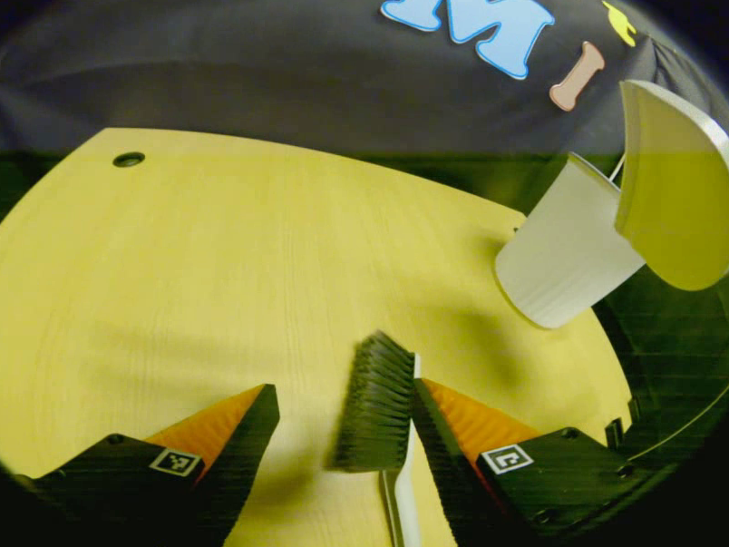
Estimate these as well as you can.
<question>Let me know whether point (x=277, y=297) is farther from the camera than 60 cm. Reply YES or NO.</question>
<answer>NO</answer>
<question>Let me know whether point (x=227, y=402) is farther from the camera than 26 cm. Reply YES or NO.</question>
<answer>NO</answer>
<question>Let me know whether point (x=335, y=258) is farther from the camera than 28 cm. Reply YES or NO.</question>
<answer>YES</answer>
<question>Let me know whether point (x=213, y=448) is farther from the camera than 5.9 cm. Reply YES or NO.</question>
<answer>YES</answer>
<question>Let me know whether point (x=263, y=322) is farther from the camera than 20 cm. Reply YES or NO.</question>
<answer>YES</answer>
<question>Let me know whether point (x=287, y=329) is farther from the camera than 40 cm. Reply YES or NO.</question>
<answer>NO</answer>
